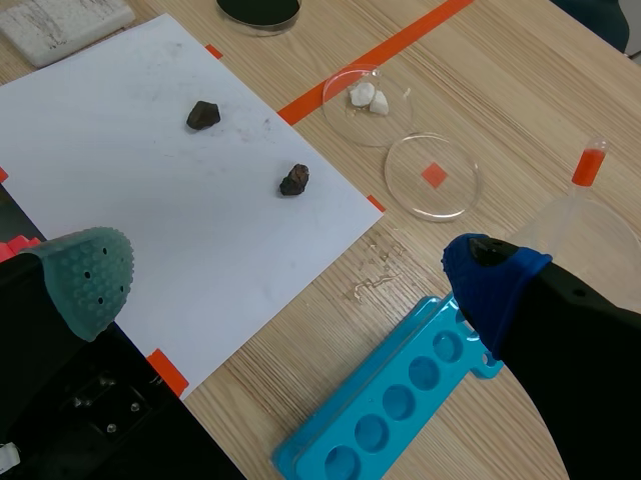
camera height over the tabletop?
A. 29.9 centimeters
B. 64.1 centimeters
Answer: A. 29.9 centimeters
